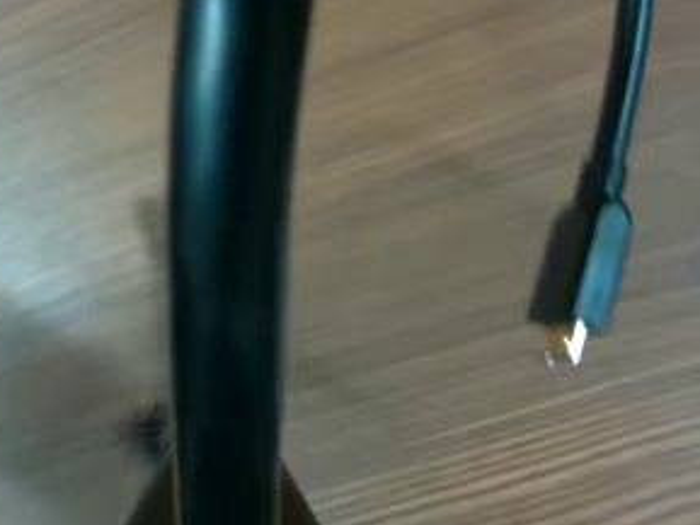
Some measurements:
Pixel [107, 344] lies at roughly 0.377 m from the camera.
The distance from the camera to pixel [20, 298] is 0.377 m.
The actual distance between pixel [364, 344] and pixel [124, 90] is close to 0.167 m.
